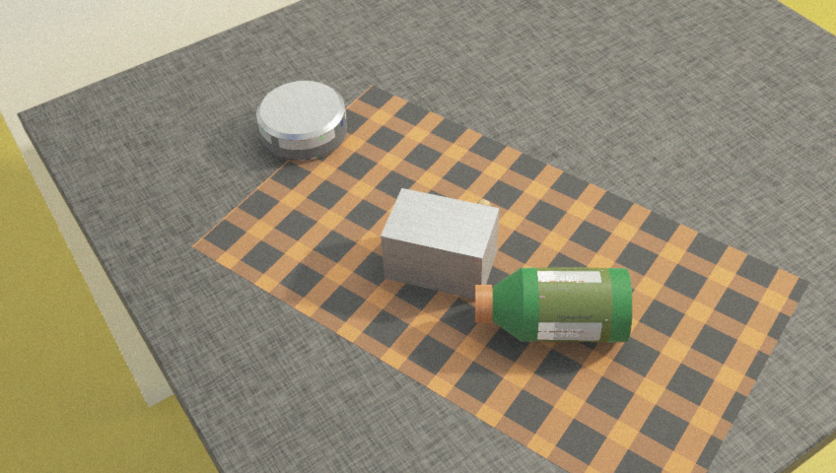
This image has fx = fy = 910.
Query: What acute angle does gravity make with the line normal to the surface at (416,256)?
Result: 90°.
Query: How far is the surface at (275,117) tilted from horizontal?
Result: 0°.
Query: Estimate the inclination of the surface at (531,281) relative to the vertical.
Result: 88°.
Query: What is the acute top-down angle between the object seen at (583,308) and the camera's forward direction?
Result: 86°.
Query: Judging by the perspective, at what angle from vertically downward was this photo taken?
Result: 41°.
